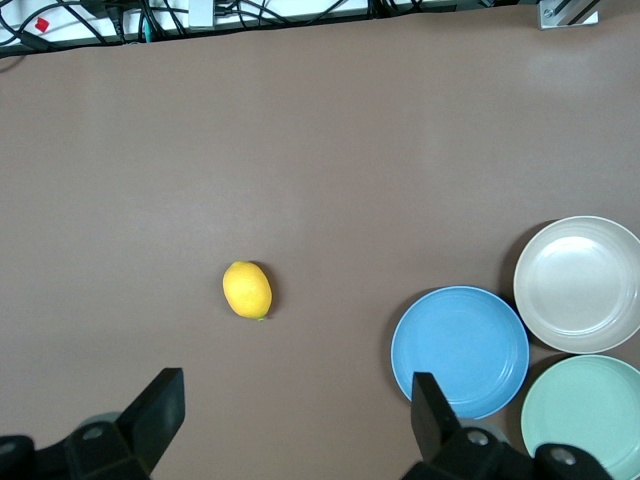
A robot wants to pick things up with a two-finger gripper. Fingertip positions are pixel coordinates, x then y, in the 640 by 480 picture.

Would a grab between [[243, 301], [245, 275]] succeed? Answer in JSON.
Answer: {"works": false, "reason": "too_narrow"}

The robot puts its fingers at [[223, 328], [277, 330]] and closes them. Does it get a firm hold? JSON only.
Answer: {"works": false, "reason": "misses"}

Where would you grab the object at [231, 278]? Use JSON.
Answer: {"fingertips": [[242, 318], [263, 262]]}

